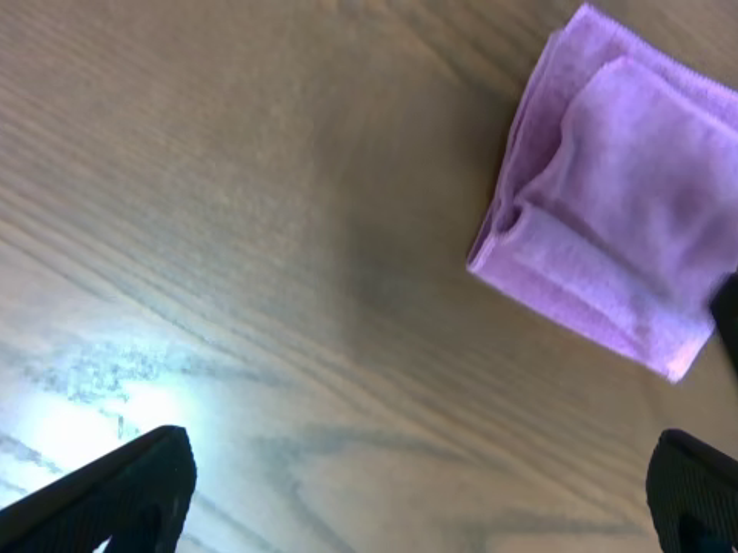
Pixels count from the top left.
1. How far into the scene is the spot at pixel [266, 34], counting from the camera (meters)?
0.25 meters
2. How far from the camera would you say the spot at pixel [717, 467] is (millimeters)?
72 millimeters
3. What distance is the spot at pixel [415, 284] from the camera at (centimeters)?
26 centimeters
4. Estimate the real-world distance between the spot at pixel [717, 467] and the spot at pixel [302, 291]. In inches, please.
8 inches
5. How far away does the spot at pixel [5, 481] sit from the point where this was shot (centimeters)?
23 centimeters
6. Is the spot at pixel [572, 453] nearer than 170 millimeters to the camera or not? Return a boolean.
false
